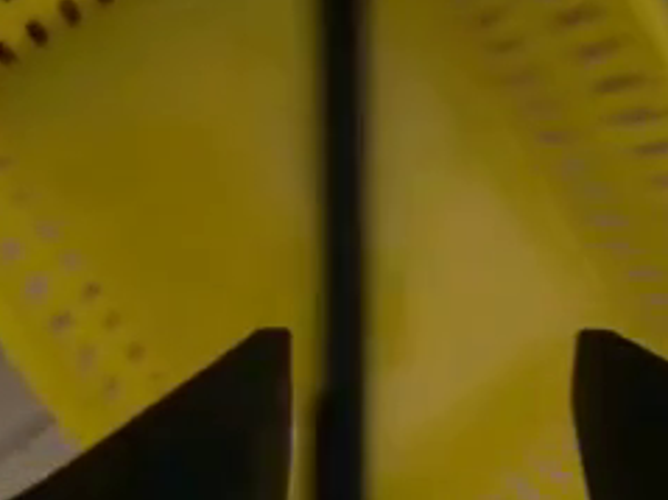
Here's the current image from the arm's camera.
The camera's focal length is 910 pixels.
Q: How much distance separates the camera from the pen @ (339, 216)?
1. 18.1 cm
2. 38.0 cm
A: 1
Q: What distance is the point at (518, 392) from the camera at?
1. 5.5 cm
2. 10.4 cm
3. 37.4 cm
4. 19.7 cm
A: 4
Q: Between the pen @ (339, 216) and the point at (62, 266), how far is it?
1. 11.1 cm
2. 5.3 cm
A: 2
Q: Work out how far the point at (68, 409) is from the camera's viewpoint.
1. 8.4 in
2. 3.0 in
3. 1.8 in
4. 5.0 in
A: 4
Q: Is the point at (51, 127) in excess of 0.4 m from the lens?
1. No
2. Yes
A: 1
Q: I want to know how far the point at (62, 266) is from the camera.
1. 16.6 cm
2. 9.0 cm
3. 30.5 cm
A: 1
